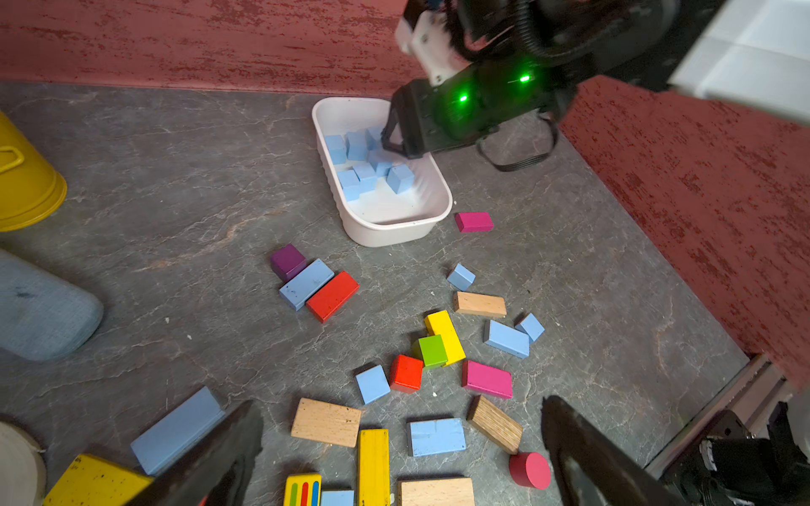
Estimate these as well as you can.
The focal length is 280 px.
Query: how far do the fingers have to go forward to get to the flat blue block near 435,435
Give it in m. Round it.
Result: 0.12 metres
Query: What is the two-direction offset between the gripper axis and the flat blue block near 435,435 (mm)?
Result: right 36 millimetres / down 209 millimetres
